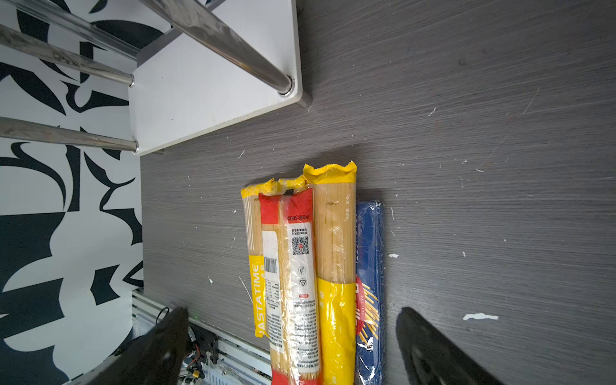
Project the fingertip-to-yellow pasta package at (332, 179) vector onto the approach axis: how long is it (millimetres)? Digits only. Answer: 219
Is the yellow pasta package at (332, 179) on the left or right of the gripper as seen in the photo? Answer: right
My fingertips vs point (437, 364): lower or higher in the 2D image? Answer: higher
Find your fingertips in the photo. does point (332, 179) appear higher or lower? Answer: higher
